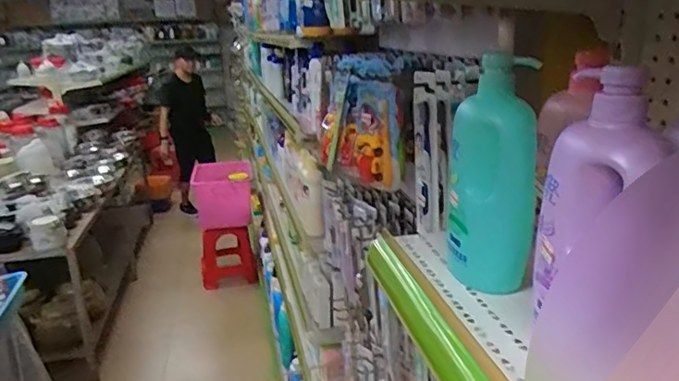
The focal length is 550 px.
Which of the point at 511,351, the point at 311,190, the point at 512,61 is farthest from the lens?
the point at 311,190

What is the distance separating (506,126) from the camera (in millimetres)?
501

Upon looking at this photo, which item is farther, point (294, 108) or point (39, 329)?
point (39, 329)

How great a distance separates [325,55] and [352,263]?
0.465 meters

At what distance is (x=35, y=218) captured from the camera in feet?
7.330

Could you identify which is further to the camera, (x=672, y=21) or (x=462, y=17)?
(x=462, y=17)

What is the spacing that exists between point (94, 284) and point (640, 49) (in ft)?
7.689

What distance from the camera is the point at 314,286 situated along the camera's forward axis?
153.9 centimetres

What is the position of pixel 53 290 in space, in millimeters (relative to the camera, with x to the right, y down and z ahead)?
(-1290, 452, 2466)

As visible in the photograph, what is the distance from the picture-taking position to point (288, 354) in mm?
2331

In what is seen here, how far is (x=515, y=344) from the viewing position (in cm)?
46.6

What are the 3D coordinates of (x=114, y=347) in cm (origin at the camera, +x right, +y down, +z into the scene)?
(-97.3, 67.7, 236.4)

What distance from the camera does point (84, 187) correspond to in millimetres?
2654

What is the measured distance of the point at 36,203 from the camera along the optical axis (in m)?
2.359

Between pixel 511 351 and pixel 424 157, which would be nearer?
pixel 511 351

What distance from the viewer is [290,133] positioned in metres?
1.785

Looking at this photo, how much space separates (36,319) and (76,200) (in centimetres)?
56.3

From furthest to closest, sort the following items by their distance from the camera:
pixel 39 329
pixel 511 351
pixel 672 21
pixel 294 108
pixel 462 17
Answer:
pixel 39 329, pixel 294 108, pixel 462 17, pixel 672 21, pixel 511 351

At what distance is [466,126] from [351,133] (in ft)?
1.546

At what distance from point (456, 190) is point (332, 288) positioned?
946 millimetres

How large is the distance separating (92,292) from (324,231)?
1536mm

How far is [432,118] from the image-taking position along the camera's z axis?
0.729 m

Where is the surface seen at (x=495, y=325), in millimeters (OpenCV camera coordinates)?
(141, 122, 497)
